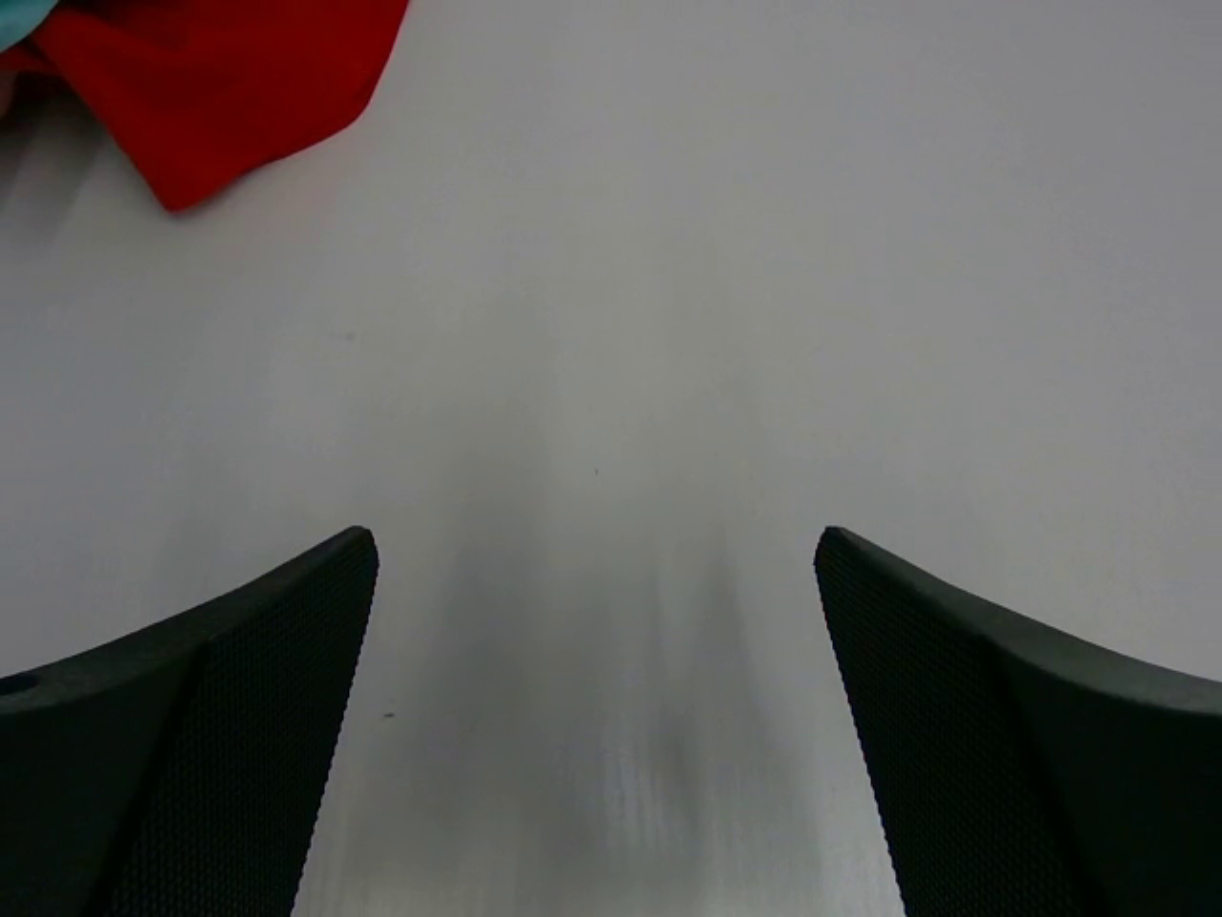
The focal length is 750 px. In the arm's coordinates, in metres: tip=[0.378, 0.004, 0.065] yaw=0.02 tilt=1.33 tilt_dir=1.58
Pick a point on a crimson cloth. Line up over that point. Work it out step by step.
Crimson cloth: at (210, 90)
Where the gripper would land: (585, 619)
Gap right in the image ≈ -0.114 m
Gap up in the image ≈ 0.145 m
Image right, in the arm's axes = (cos(yaw), sin(yaw)) = (cos(0.02), sin(0.02)) = (1.000, 0.020)
Image up, in the arm's axes = (-sin(yaw), cos(yaw)) = (-0.020, 1.000)
Move = gap right × image right + gap up × image up = -0.114 × (1.000, 0.020) + 0.145 × (-0.020, 1.000) = (-0.117, 0.143) m
New position = tip + move = (0.378, 0.004) + (-0.117, 0.143) = (0.261, 0.147) m
Length of the move = √((-0.117)² + 0.143²) = 0.185 m
Lined up before the move (within 0.02 m)? 0.185 ≥ 0.02, so no
